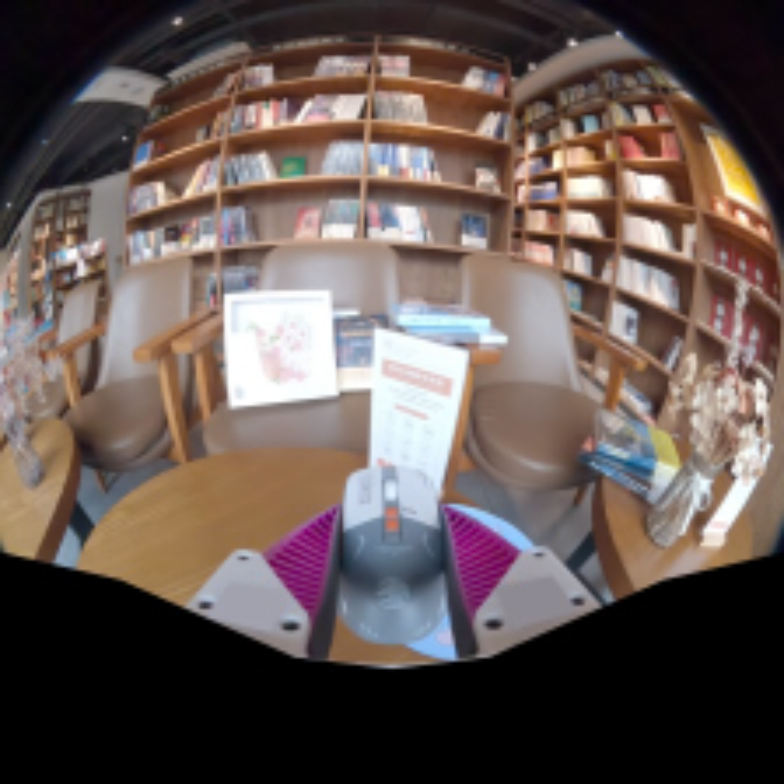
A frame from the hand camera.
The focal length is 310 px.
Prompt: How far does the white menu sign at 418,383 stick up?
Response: I'd say 0.206 m.

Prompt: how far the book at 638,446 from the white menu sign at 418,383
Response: That's roughly 0.459 m.

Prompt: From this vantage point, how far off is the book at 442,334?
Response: The depth is 0.638 m.

